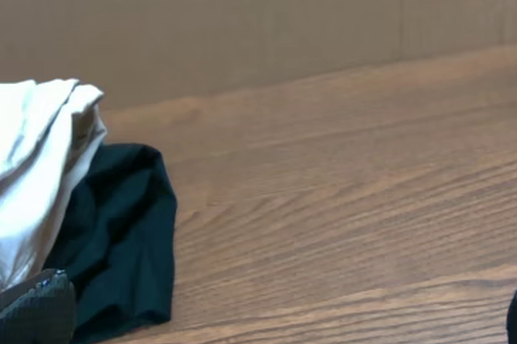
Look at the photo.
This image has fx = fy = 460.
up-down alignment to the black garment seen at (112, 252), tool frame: down by 15.2 centimeters
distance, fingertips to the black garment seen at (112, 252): 27.7 centimeters
